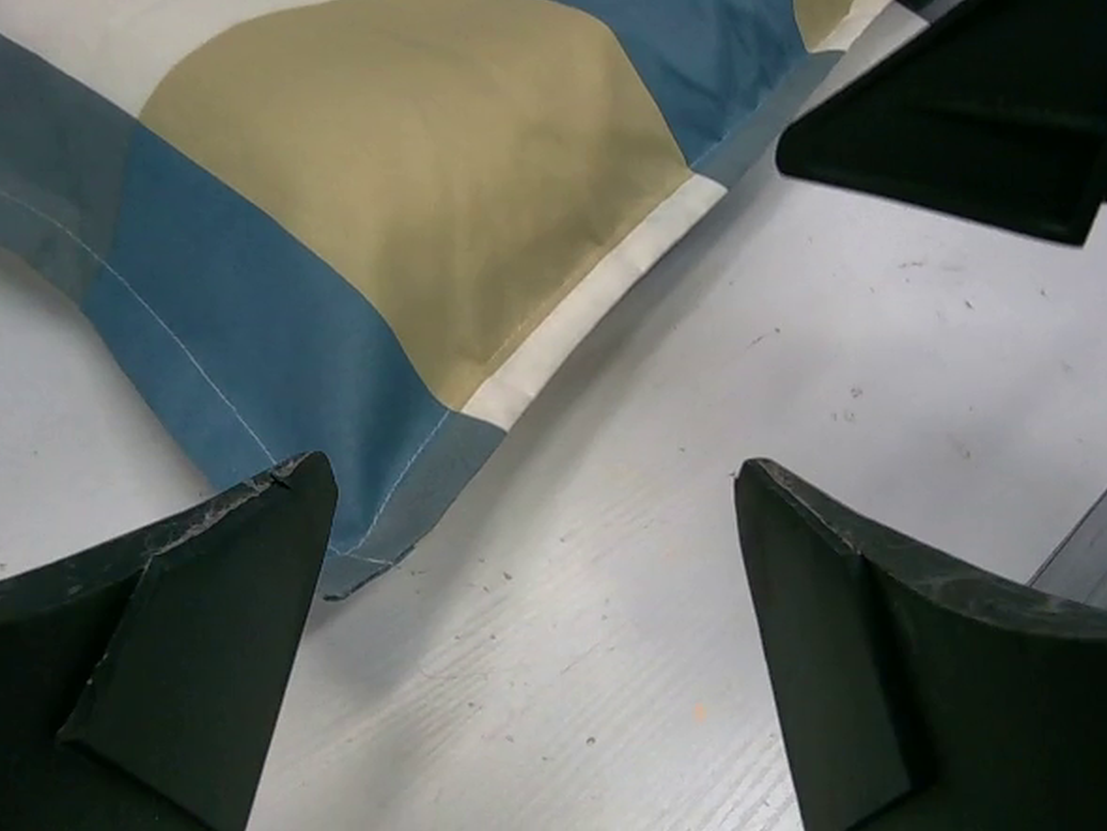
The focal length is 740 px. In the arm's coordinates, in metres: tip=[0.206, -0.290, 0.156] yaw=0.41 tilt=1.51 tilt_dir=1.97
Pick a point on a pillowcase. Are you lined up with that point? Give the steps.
Pillowcase: pixel (405, 141)
Spot straight below the gripper: (483, 667)
Error right in the image ~ -0.046 m
Error up in the image ~ 0.164 m
Image right, in the arm's axes = (cos(yaw), sin(yaw)) = (cos(0.41), sin(0.41)) = (0.917, 0.399)
Image up, in the arm's axes = (-sin(yaw), cos(yaw)) = (-0.399, 0.917)
Move = error right * image right + error up * image up = -0.046 * (0.917, 0.399) + 0.164 * (-0.399, 0.917) = (-0.108, 0.132) m
Target = tip + move = (0.206, -0.290) + (-0.108, 0.132) = (0.098, -0.158) m
Length of the move = sqrt((-0.108)**2 + 0.132**2) = 0.171 m
Lined up (within 0.02 m)? 0.171 >= 0.02, so no
